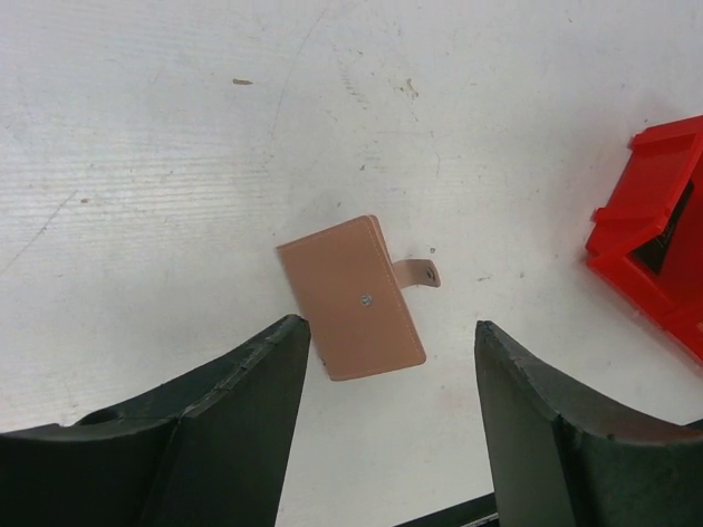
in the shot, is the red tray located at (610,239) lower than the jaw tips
no

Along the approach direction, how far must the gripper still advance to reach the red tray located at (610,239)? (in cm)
22.3 cm

